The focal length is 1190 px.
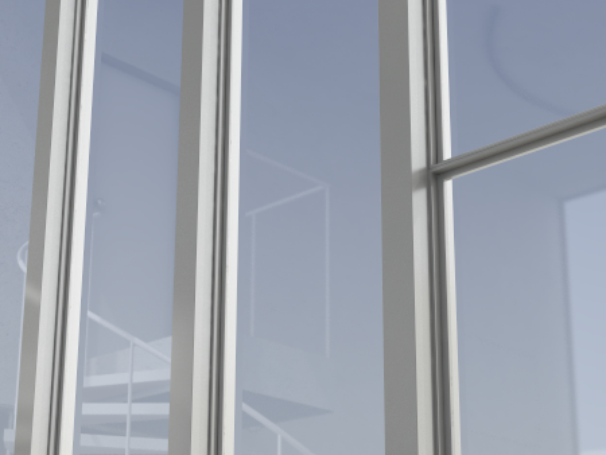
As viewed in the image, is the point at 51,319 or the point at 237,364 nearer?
the point at 237,364

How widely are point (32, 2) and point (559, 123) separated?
10.0ft

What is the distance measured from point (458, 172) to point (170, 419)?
1252 mm

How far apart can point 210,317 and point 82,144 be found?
1256 millimetres

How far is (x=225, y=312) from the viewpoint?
4016mm

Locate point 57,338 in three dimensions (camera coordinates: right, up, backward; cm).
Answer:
(-96, -43, -462)

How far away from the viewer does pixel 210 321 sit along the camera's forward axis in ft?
13.1

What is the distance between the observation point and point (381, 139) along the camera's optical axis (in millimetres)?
3568

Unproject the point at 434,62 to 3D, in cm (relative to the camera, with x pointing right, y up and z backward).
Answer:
(39, 49, -366)

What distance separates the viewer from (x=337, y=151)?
3.85 metres

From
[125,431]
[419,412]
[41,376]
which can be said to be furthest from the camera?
[41,376]

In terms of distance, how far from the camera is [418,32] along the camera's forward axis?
3.65m

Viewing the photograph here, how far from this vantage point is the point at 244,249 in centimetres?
404

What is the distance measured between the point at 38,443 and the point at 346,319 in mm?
1498

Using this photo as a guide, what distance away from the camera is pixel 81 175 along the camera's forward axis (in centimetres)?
485

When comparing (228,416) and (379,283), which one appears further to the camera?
(228,416)

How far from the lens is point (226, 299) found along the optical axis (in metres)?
4.03

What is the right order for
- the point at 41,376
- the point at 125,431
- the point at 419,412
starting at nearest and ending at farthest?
the point at 419,412, the point at 125,431, the point at 41,376

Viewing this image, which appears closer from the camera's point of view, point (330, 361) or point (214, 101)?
point (330, 361)

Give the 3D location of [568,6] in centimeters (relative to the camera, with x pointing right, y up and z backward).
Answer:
(72, 60, -337)

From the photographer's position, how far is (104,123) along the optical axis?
483cm

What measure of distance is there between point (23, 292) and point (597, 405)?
8.97ft

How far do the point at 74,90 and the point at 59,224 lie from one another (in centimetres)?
60
